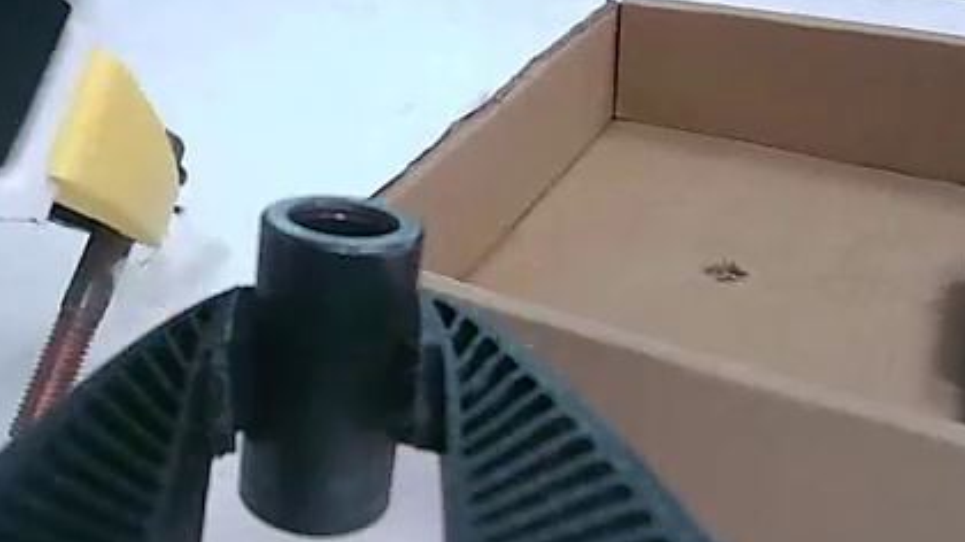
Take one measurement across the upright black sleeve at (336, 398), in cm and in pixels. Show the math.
True size ≈ 3.9 cm
Endpoints: (336, 198), (336, 536)
Size in the image = 536 - 198 = 338 px
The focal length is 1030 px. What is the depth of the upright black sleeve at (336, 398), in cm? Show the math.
Depth = focal length · true size / size in the image = 1030 · 3.9 / 338 = 11.9 cm
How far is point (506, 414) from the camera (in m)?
0.102
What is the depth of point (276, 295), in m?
0.114
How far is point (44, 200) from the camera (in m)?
0.181
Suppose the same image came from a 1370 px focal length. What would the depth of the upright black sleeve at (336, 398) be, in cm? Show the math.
Depth = focal length · true size / size in the image = 1370 · 3.9 / 338 = 15.8 cm
